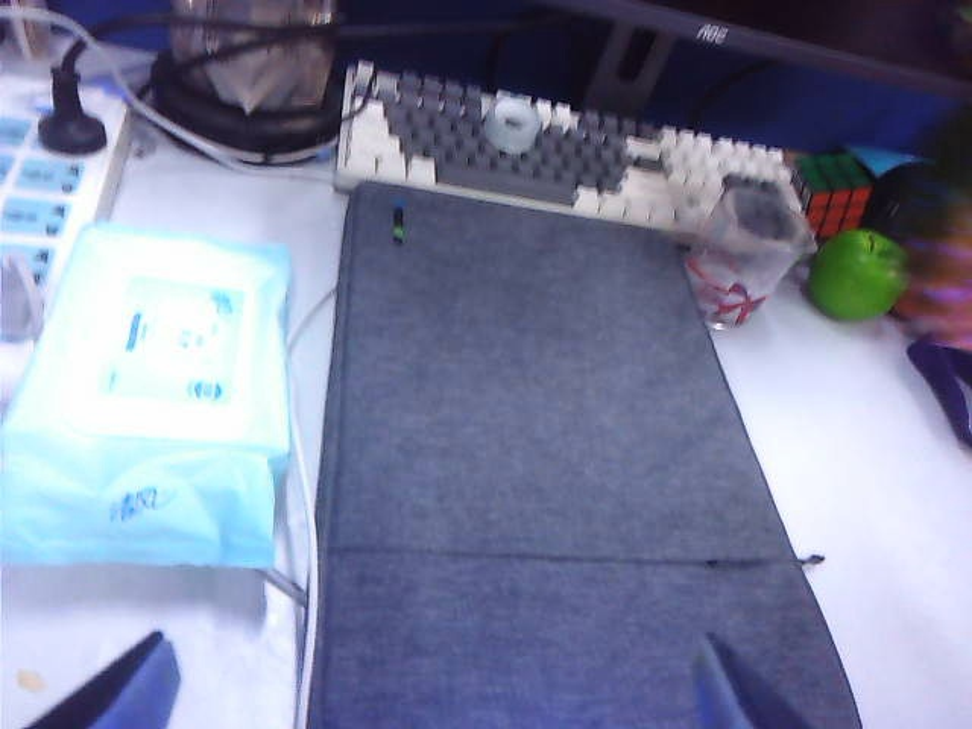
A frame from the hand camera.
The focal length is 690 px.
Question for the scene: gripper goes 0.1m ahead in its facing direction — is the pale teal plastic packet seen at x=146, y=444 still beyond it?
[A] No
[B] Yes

B

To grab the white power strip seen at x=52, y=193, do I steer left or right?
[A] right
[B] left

B

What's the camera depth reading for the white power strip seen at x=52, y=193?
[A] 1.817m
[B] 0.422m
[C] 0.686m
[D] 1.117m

B

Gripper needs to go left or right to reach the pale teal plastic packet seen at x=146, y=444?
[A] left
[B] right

A

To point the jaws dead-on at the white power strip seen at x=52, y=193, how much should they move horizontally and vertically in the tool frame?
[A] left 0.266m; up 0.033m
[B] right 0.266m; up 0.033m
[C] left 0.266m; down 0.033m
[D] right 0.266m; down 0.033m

C

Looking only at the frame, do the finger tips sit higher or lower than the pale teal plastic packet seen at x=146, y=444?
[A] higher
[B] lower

B

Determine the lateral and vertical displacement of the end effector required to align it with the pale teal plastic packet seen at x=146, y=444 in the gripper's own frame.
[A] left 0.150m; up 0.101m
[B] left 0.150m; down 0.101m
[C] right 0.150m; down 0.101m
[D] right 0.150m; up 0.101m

B

